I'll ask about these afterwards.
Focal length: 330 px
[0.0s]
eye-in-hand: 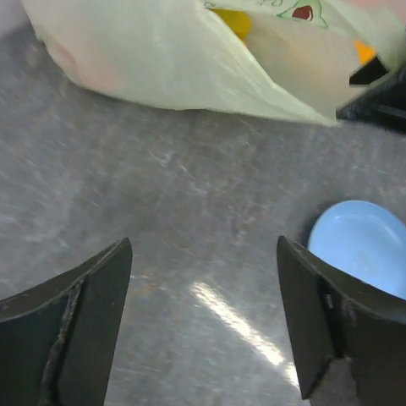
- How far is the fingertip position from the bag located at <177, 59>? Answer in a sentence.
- The distance separating the bag located at <177, 59> from the fingertips is 0.281 metres.
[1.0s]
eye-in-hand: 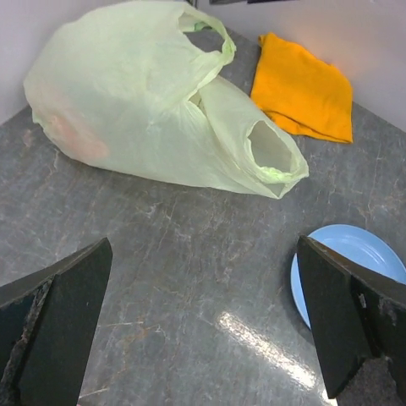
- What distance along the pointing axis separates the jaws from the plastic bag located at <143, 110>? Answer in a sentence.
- The axial distance from the jaws to the plastic bag located at <143, 110> is 0.275 metres.
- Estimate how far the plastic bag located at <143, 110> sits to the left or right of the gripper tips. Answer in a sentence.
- The horizontal offset in the image from the tool tip to the plastic bag located at <143, 110> is 0.078 metres left.
